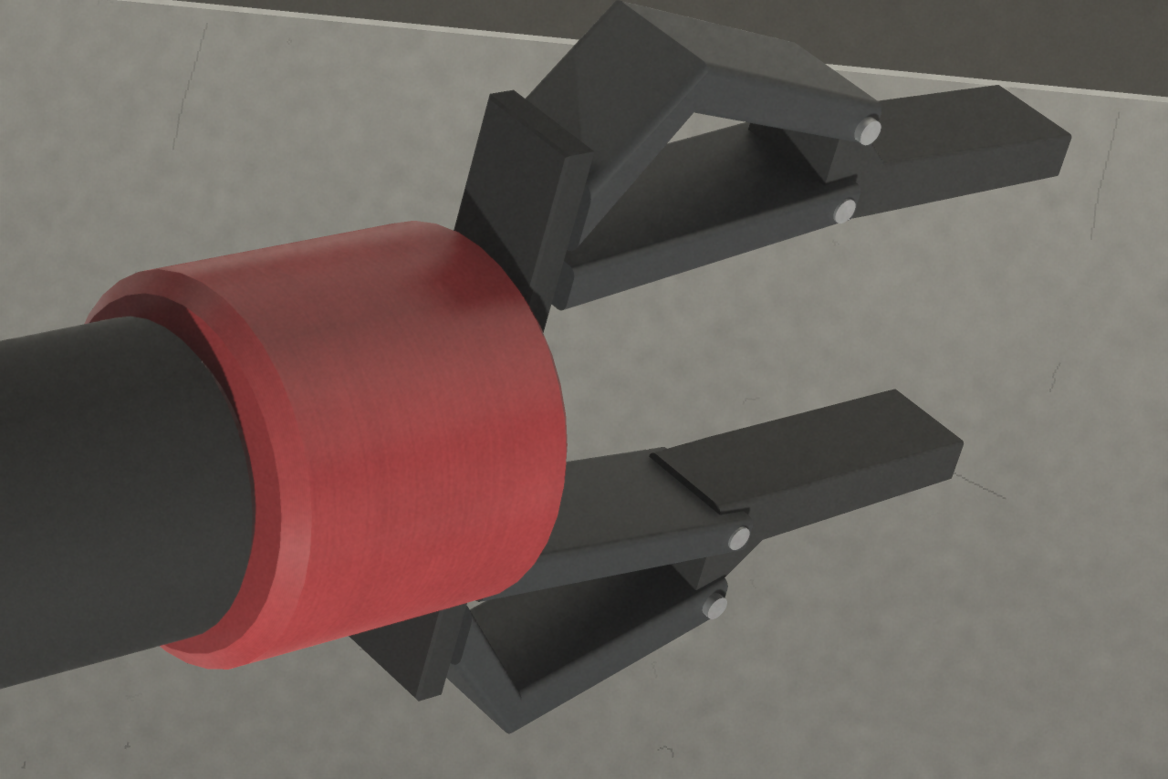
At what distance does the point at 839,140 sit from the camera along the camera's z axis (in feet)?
2.06

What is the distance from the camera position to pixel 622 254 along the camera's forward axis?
602 millimetres

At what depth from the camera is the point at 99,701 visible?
0.93m

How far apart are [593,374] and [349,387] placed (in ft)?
1.25

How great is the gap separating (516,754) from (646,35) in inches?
14.13

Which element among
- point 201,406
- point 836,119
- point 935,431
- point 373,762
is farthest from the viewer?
point 373,762

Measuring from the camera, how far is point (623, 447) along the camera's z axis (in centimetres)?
94.1

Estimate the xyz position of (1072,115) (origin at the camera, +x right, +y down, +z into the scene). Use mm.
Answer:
(122, -69, 958)

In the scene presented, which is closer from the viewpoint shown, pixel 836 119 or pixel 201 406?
pixel 201 406

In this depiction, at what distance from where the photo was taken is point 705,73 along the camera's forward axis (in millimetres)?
592

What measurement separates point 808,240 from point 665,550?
0.31 meters

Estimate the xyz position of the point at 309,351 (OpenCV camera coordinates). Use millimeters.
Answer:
(-40, -6, 563)

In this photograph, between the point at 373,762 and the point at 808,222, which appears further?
the point at 373,762

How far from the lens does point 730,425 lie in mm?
942

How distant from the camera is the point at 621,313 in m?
0.95

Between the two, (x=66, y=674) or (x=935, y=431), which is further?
(x=66, y=674)

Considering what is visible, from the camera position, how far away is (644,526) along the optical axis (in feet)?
2.14

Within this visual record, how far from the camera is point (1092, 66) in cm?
127.8

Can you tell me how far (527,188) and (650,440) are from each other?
13.94 inches

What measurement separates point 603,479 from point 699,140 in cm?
6.5

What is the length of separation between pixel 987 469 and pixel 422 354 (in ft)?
1.27

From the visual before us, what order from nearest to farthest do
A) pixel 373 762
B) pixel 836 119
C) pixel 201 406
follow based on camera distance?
pixel 201 406, pixel 836 119, pixel 373 762

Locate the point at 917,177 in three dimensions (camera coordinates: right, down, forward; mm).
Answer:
(57, -36, 649)
